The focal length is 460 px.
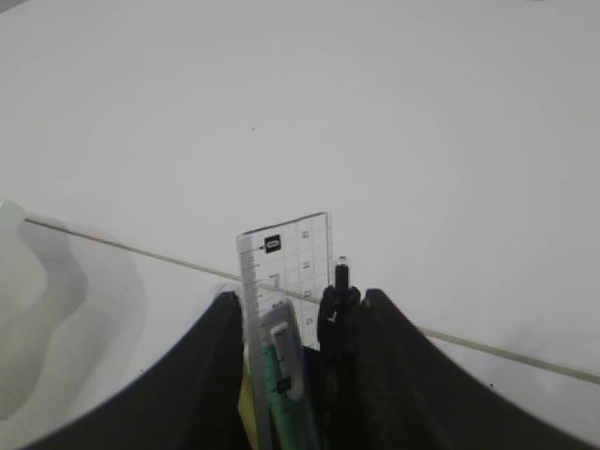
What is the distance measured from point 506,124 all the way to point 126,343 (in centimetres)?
36.0

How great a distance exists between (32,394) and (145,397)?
235mm

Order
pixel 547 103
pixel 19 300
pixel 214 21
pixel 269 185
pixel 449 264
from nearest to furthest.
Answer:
1. pixel 19 300
2. pixel 449 264
3. pixel 269 185
4. pixel 547 103
5. pixel 214 21

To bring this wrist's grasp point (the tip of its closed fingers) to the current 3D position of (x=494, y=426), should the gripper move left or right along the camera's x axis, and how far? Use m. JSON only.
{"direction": "right", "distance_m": 0.028}

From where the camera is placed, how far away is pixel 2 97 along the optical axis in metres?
0.51

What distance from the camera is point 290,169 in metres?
0.39

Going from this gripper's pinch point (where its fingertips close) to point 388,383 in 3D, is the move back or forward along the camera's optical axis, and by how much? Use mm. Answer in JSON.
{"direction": "back", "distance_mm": 33}

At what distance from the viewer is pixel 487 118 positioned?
0.43 m

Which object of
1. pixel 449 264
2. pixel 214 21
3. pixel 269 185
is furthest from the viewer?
pixel 214 21

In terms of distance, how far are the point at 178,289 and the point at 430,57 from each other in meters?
0.39

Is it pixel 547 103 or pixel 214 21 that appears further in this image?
pixel 214 21

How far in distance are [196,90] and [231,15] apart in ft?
0.69

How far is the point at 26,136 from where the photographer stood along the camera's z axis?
17.76 inches

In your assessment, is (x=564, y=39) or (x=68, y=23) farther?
(x=68, y=23)

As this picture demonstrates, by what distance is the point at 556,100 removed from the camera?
44.3 cm

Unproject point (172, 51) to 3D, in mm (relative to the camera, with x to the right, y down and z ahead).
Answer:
(-161, -195, 578)

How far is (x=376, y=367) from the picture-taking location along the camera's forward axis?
0.10 m

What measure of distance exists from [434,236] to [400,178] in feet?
0.22

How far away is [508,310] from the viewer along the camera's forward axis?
278mm

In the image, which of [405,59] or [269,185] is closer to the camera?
[269,185]

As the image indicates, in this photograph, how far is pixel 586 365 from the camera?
251 millimetres

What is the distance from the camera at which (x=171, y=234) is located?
0.34 meters

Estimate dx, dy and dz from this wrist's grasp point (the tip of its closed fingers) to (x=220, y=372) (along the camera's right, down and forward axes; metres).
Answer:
(-0.015, 0.007, -0.032)

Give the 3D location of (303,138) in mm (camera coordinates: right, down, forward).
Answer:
(1, -63, 423)

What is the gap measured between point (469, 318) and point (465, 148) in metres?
0.17

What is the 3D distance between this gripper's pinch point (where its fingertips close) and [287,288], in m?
0.01

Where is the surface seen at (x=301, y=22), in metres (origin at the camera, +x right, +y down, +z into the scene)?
(-0.001, -0.247, 0.620)
